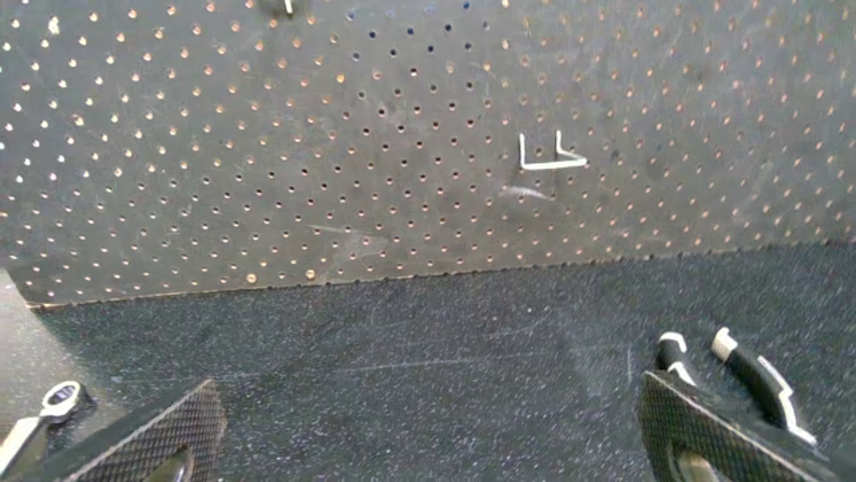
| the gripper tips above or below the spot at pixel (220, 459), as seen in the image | above |
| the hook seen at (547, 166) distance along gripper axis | 25.2 centimeters |
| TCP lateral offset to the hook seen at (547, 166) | right: 8.1 centimeters |
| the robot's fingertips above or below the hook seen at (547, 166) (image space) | below |
